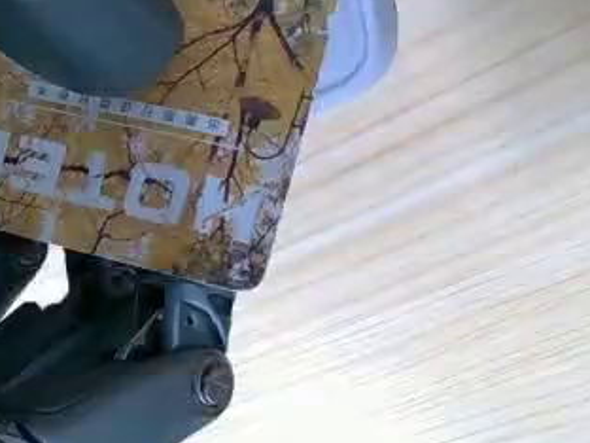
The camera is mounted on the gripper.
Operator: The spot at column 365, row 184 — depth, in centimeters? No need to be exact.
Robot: 20
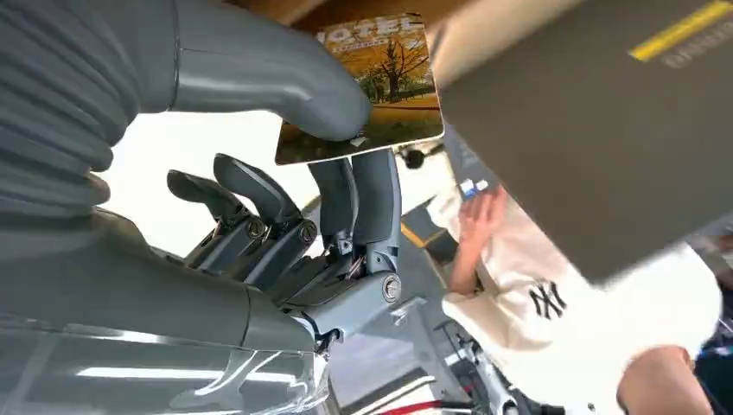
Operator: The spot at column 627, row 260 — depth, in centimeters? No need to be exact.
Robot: 22
